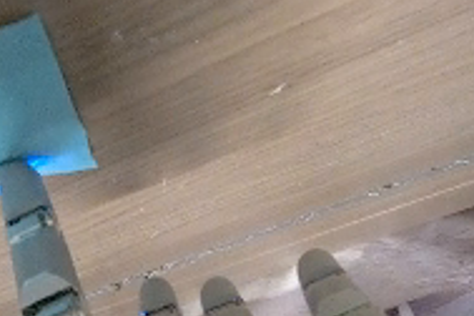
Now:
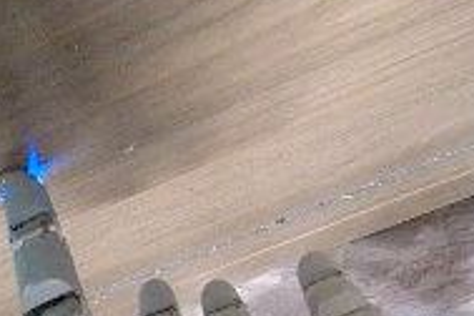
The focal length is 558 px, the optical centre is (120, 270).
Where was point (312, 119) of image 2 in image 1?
[464, 64]
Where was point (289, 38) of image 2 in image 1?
out of view
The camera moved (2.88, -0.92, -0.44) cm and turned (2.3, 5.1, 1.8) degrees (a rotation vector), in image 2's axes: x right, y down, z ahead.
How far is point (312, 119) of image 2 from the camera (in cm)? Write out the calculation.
Match in image 1: (464, 64)
Lens distortion: small, but non-square pixels can throw off triangulation
Depth by eye ≈ 22.1 cm
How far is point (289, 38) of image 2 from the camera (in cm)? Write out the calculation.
Match in image 1: out of view, so can't triangulate
Depth by eye ≈ 15.3 cm
